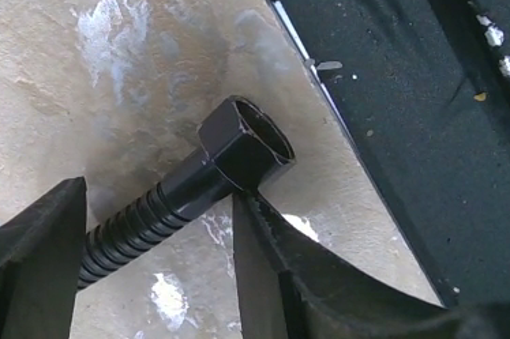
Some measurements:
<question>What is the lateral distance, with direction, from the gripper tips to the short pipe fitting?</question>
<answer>right by 0.8 inches</answer>
